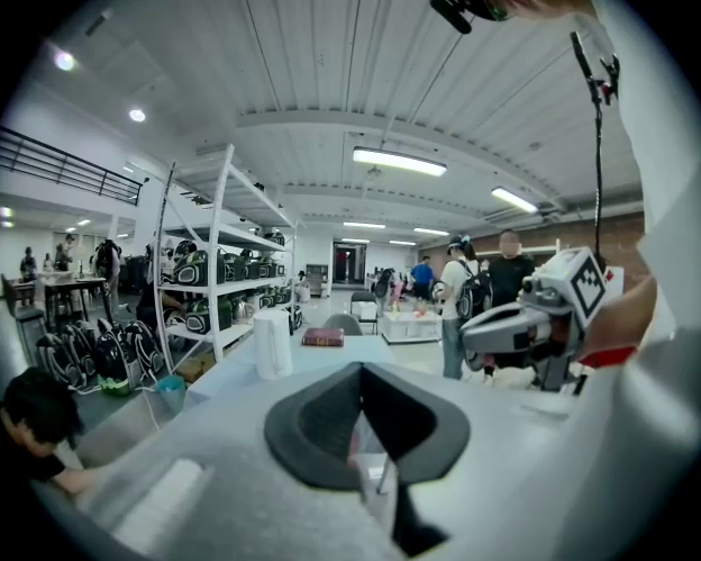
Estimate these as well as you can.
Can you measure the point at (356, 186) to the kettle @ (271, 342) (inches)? 134.9 inches
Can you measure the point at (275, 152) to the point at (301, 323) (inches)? 119.0 inches
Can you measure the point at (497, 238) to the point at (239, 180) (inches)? 224.0 inches
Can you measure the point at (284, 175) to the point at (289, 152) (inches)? 30.2 inches
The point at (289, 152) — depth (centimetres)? 211.3 centimetres
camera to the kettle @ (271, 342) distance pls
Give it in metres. 0.544 metres
